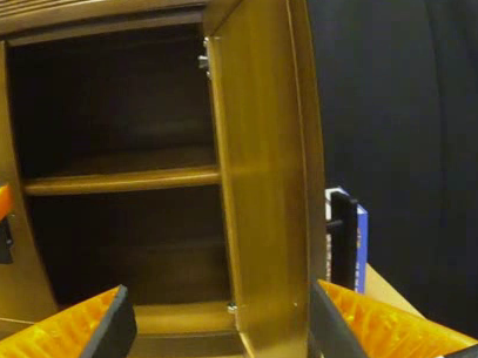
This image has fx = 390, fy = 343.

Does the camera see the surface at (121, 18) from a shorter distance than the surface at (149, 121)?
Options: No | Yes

Yes

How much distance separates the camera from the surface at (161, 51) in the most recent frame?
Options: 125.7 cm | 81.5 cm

81.5 cm

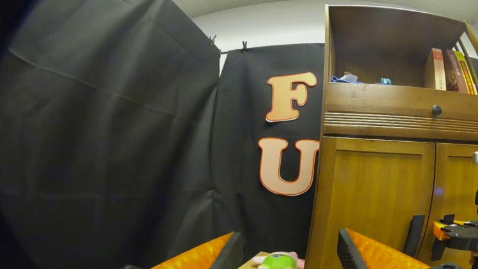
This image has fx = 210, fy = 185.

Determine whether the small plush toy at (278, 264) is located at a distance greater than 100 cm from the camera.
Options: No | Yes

No

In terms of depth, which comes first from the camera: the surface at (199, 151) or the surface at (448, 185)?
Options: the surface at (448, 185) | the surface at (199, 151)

the surface at (448, 185)

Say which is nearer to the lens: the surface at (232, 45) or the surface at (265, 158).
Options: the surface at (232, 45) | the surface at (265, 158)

the surface at (265, 158)

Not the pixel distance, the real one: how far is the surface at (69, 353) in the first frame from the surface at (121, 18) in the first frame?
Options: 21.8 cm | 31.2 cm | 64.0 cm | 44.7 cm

44.7 cm

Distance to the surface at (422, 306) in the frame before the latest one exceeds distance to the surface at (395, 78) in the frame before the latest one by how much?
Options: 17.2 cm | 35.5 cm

17.2 cm

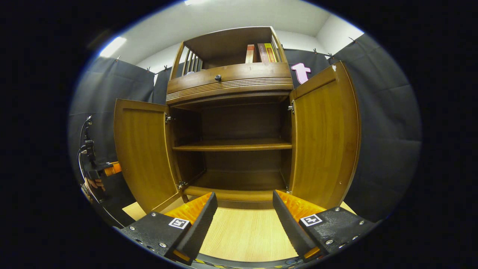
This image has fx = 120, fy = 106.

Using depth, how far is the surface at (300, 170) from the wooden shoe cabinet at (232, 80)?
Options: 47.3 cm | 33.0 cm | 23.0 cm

47.3 cm

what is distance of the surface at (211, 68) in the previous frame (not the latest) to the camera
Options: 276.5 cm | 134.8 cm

134.8 cm

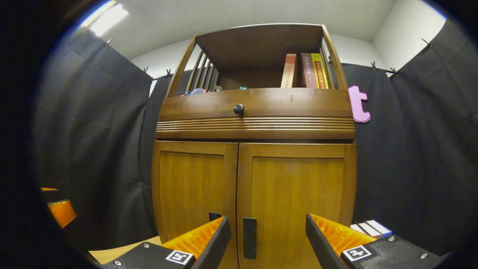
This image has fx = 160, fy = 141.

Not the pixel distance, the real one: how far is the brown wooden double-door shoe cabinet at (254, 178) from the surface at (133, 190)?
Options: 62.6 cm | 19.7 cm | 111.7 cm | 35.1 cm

111.7 cm

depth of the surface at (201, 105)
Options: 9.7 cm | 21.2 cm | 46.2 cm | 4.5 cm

46.2 cm

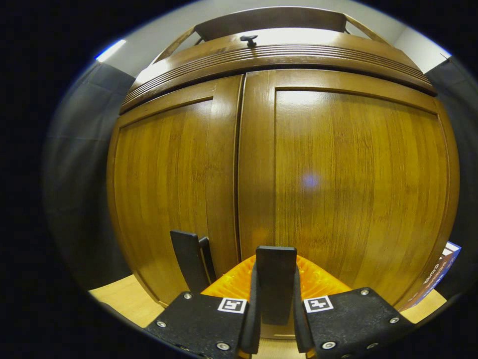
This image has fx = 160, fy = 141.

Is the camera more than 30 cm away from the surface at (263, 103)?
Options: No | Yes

No

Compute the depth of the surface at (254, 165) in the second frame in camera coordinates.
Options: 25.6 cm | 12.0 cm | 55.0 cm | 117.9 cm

117.9 cm

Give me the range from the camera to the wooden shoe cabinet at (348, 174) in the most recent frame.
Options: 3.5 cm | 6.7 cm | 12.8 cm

12.8 cm

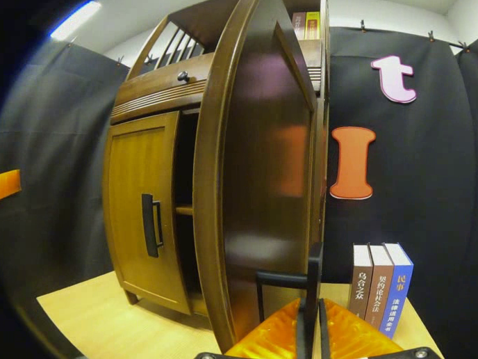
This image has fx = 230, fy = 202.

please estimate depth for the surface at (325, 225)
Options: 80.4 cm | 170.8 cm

80.4 cm

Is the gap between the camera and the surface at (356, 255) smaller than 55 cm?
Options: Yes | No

Yes

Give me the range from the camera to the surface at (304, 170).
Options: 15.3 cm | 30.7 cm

30.7 cm

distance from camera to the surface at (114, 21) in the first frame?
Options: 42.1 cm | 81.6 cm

42.1 cm

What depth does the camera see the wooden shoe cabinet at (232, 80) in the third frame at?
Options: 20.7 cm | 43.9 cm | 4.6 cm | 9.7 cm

43.9 cm

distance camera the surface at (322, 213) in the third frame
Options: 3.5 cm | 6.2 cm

6.2 cm

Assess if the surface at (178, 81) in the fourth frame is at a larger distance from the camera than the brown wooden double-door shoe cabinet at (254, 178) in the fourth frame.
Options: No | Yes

Yes

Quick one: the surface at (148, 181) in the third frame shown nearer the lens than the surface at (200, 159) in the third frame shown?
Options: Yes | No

Yes

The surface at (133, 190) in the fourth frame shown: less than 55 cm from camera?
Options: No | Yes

No

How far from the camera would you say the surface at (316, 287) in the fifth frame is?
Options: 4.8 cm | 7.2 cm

7.2 cm

